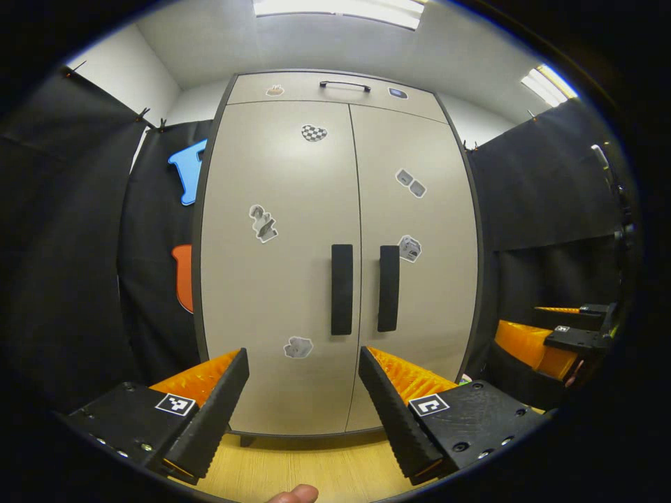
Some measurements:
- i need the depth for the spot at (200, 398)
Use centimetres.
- About 6.6cm.
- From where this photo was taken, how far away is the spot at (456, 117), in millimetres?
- About 1045mm.
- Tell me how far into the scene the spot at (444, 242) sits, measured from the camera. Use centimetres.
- About 35.8cm.
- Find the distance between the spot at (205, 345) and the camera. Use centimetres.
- About 27.8cm.
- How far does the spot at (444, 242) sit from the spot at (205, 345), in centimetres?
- About 44.0cm.
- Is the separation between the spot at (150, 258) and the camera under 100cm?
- Yes.
